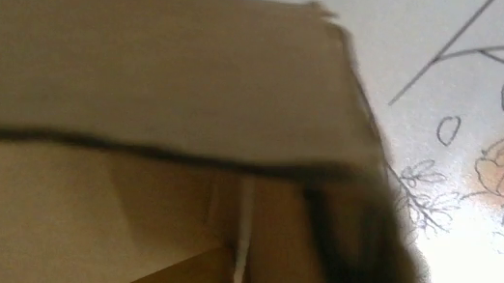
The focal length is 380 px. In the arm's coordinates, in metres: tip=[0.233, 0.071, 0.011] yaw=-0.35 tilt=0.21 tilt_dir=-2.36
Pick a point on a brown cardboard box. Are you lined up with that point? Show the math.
Brown cardboard box: pixel (115, 113)
Going straight down, the gripper lands at: (256, 266)
Offset right in the image: about -0.025 m
Offset up in the image: about 0.045 m
Image right, in the arm's axes = (cos(yaw), sin(yaw)) = (cos(-0.35), sin(-0.35)) = (0.939, -0.343)
Image up, in the arm's axes = (-sin(yaw), cos(yaw)) = (0.343, 0.939)
Move = offset right * image right + offset up * image up = -0.025 * (0.939, -0.343) + 0.045 * (0.343, 0.939) = (-0.008, 0.051) m
Target = tip + move = (0.233, 0.071) + (-0.008, 0.051) = (0.225, 0.122) m
Distance to move = sqrt((-0.008)^2 + 0.051^2) = 0.052 m
Lined up (within 0.02 m)? 0.052 >= 0.02, so no
